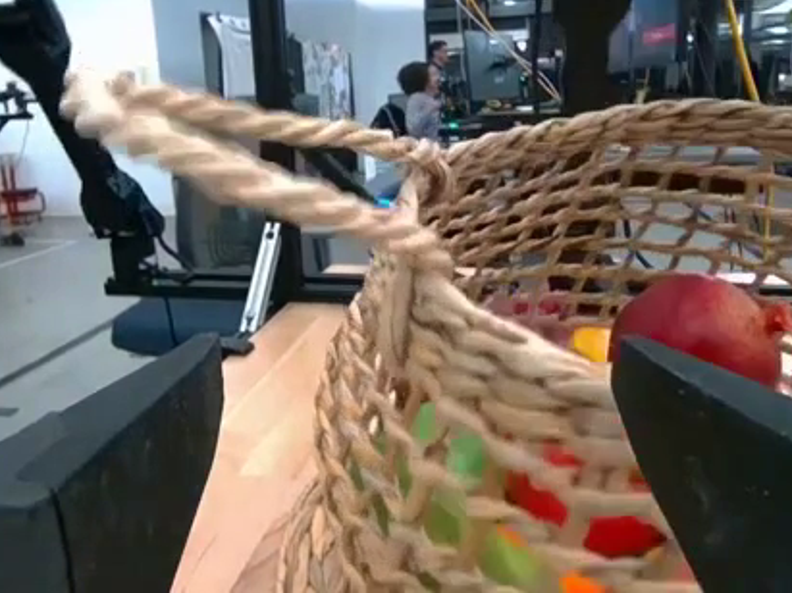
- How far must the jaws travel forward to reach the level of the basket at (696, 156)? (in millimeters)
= 254
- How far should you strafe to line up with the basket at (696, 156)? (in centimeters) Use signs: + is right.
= 17.5
